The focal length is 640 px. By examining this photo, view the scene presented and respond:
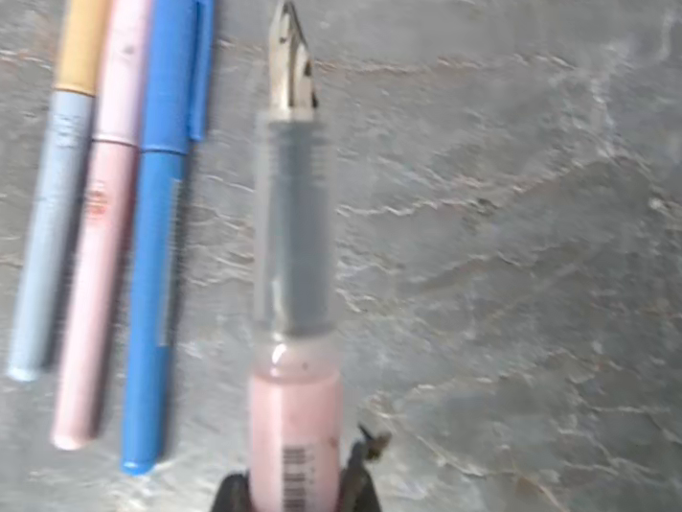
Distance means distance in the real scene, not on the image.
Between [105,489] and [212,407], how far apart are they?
1.54 inches

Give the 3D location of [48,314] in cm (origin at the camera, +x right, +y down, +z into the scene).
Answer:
(-8.6, 1.5, 18.9)

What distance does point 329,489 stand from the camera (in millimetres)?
90

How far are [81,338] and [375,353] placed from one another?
0.082 metres

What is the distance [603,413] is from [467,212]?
50 mm

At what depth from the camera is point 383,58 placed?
0.171 m

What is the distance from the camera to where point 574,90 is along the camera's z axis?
6.24 inches

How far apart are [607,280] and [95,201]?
13.3cm

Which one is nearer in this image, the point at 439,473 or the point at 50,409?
the point at 439,473

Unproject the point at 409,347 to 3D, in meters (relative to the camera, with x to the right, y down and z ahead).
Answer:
(0.016, 0.020, 0.167)

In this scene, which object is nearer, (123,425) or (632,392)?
(632,392)

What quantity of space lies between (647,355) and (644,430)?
0.015 m

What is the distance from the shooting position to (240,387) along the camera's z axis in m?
0.178

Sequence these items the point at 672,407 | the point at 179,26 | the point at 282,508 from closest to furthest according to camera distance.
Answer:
the point at 282,508 → the point at 672,407 → the point at 179,26

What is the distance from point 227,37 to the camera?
18.4cm

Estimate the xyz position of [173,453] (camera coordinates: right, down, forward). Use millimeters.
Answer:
(-46, 48, 183)

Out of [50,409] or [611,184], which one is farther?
[50,409]

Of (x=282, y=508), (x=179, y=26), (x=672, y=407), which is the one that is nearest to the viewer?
(x=282, y=508)

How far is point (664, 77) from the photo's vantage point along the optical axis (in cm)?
15.4

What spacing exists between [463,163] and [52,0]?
14.6 centimetres

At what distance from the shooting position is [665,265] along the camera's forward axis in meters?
0.153

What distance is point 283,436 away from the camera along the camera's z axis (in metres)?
0.089

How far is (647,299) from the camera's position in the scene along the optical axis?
15.3 cm
